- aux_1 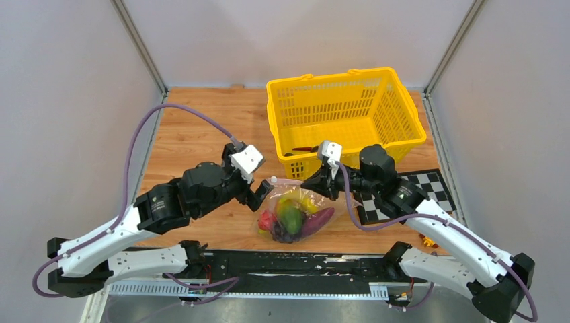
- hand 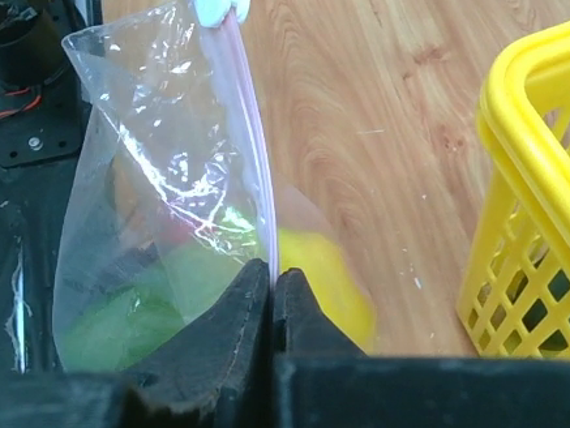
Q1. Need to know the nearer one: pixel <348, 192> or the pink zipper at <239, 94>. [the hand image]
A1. The pink zipper at <239, 94>.

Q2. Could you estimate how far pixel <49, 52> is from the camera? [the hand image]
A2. 463 mm.

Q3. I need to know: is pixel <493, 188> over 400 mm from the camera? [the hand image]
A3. No.

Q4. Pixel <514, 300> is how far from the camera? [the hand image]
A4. 275 mm.

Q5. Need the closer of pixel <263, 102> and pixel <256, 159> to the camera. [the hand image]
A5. Pixel <256, 159>.

